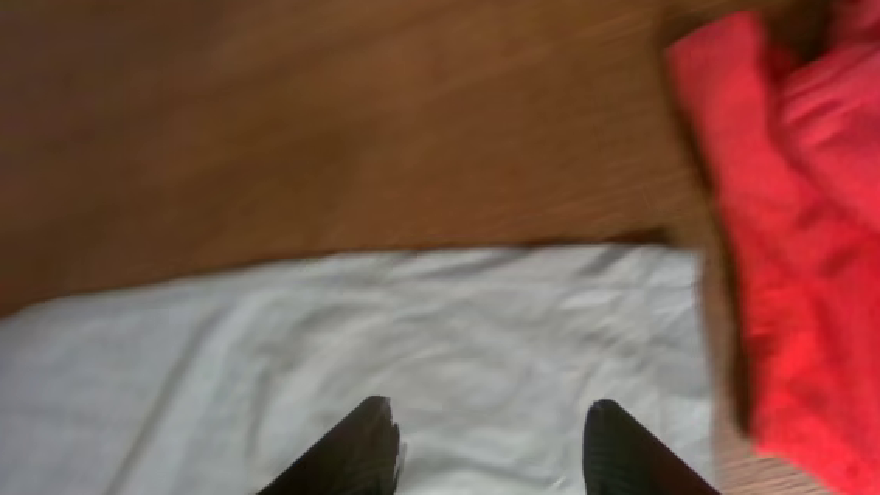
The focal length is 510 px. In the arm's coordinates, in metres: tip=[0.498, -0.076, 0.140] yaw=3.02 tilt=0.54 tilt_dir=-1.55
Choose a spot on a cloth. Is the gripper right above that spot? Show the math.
Cloth: pixel (176, 382)
Going straight down, the gripper lands at: (513, 347)
Offset right in the picture: about -0.170 m
Offset up in the picture: about -0.022 m
Picture right, in the arm's axes = (cos(yaw), sin(yaw)) = (cos(3.02), sin(3.02)) = (-0.993, 0.121)
Picture up, in the arm's axes = (-sin(yaw), cos(yaw)) = (-0.121, -0.993)
Move = offset right * picture right + offset up * picture up = -0.170 * (-0.993, 0.121) + (-0.022) * (-0.121, -0.993) = (0.171, 0.001) m
New position = tip + move = (0.498, -0.076) + (0.171, 0.001) = (0.669, -0.075) m
Distance to move = sqrt(0.171^2 + 0.001^2) = 0.171 m
Lined up (within 0.02 m)? 0.171 >= 0.02, so no
